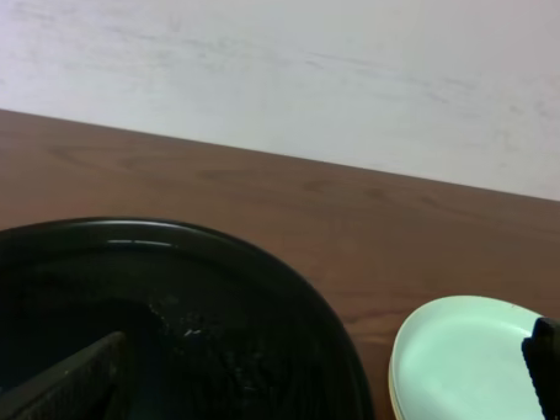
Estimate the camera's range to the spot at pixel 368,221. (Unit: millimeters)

It's about 489 millimeters away.

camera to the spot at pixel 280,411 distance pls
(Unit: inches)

10.1 inches from the camera.

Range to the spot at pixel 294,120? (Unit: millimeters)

It's about 599 millimeters away.

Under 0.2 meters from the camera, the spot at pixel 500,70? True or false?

False.

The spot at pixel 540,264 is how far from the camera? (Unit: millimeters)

I'd say 450 millimeters.

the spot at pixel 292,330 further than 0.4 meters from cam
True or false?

False.

